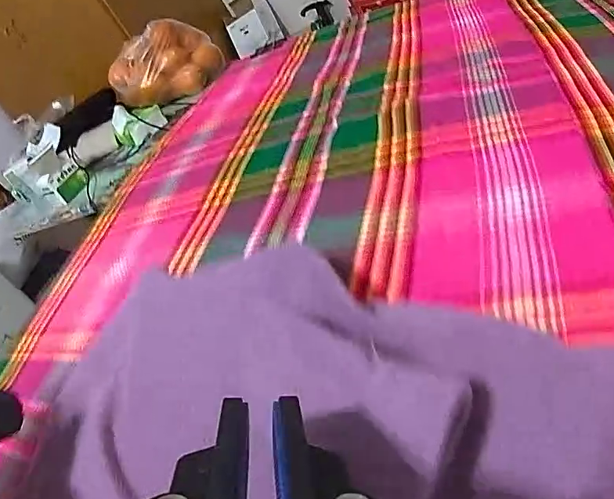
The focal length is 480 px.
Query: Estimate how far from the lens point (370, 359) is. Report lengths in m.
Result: That's 0.158 m.
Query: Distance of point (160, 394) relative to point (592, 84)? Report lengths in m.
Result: Roughly 0.308 m.
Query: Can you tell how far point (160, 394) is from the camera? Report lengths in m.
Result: Depth: 0.195 m.
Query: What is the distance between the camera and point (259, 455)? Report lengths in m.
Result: Around 0.155 m.
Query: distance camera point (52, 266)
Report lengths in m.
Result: That's 1.615 m.
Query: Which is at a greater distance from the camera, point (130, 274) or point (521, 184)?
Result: Point (130, 274) sits farther back.
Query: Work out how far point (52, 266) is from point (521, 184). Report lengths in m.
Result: The distance is about 1.746 m.
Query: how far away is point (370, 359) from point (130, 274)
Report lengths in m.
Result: ~0.235 m
